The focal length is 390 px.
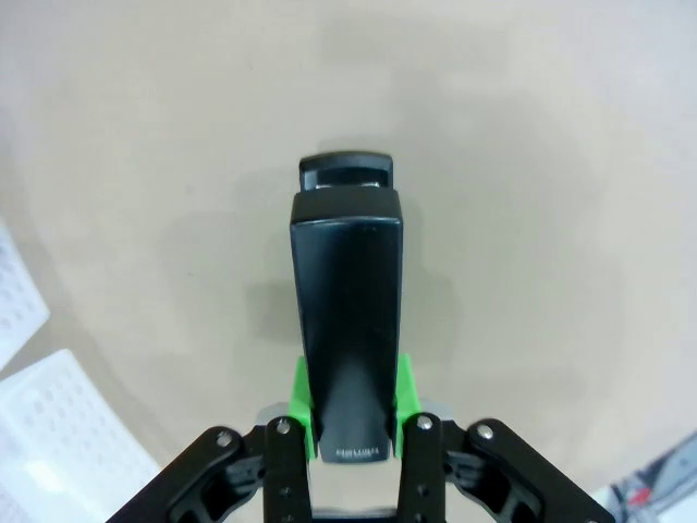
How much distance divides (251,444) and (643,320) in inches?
9.21

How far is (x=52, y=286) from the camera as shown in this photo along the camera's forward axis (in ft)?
0.595

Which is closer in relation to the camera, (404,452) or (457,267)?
(404,452)

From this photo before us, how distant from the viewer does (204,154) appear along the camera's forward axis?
161mm

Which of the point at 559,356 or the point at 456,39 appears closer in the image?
the point at 456,39

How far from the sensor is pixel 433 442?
0.095 meters

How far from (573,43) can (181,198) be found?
199 millimetres

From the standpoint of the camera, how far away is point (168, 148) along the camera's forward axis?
0.523 feet

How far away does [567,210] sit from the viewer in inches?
6.85

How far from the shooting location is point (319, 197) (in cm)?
9.9

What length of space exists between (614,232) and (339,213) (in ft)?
0.549

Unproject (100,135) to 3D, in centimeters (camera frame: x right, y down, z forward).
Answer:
(-11.8, -6.4, 15.5)

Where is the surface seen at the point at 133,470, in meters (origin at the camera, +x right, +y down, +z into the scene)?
(-0.135, 0.126, 0.200)

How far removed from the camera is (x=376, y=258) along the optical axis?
97 millimetres

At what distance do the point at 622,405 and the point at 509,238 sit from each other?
17.0cm

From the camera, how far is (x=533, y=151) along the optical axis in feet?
0.537

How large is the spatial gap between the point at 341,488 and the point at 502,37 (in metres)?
0.274

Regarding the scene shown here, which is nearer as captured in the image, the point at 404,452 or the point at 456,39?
the point at 404,452

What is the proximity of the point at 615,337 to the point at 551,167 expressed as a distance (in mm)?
118

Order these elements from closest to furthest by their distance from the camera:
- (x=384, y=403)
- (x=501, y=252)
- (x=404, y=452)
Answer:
(x=404, y=452) → (x=384, y=403) → (x=501, y=252)

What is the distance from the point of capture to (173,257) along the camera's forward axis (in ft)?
0.584

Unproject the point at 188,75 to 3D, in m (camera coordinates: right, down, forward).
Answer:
(-0.069, -0.084, 0.148)

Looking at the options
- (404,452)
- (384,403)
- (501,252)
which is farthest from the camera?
(501,252)
